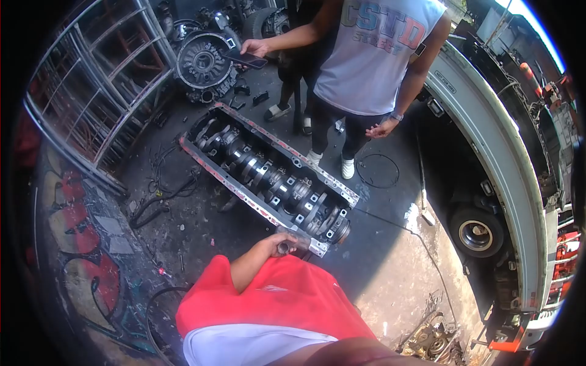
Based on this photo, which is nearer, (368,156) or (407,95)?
(407,95)

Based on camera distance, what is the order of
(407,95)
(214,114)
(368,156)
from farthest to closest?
(368,156) > (214,114) > (407,95)

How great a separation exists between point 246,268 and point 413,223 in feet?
5.224

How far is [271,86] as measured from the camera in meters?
1.709

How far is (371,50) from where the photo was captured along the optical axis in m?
0.477

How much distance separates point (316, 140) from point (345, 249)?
0.879 metres

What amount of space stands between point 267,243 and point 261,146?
0.655 metres

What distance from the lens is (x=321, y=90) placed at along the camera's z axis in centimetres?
77.6

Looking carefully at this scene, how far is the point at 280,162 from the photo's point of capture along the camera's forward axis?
1.053 m

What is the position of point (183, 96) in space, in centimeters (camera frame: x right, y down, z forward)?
(-117.0, -89.6, 148.6)

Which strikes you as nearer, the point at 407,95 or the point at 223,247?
the point at 407,95

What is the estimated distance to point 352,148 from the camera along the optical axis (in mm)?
1232

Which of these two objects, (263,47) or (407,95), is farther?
(407,95)

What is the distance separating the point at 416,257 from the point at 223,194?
1.791 m

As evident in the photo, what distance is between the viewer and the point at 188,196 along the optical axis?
1.318m

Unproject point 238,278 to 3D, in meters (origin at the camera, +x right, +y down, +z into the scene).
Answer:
(-0.159, 0.248, 0.433)

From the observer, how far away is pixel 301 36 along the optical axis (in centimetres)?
55.3

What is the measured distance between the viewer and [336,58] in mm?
588

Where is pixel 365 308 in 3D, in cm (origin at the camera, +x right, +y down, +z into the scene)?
(56.7, 104.2, 125.2)

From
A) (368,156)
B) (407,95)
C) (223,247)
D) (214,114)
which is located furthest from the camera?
(368,156)

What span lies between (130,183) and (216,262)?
5.641ft

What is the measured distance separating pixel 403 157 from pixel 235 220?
64.22 inches

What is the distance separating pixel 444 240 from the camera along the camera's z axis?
1.471 meters
